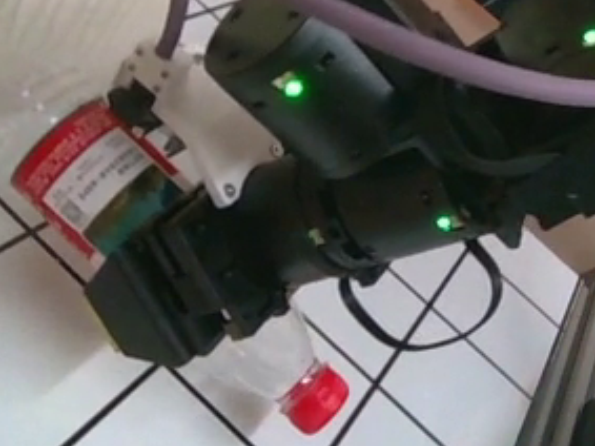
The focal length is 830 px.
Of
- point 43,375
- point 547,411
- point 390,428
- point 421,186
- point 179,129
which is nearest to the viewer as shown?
point 421,186

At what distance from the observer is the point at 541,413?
0.59 m

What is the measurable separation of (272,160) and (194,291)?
0.06 m

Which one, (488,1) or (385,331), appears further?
(488,1)

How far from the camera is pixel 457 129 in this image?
0.28m

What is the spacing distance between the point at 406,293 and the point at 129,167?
29.2 cm

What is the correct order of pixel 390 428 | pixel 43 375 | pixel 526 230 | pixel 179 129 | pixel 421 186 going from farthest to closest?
pixel 526 230 → pixel 390 428 → pixel 43 375 → pixel 179 129 → pixel 421 186

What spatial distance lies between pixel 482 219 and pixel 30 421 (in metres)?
0.23

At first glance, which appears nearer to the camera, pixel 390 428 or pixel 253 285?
pixel 253 285

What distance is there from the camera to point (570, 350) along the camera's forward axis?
662mm

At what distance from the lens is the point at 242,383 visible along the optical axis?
468mm

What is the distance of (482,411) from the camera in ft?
1.85

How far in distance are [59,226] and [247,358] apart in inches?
4.88

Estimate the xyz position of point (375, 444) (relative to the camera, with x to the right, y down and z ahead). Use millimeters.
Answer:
(46, 127, 498)

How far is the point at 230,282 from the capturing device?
0.35 metres

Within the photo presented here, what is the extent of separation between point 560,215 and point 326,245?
93 millimetres

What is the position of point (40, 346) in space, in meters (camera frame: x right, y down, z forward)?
(-0.124, 0.059, 0.429)

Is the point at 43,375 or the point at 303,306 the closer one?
the point at 43,375

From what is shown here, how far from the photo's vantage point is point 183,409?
44.8 centimetres

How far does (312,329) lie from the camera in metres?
0.53

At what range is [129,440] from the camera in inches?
16.61

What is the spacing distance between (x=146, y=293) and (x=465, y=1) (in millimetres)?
519

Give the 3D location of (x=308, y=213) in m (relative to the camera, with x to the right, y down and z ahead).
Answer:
(0.005, -0.004, 0.334)
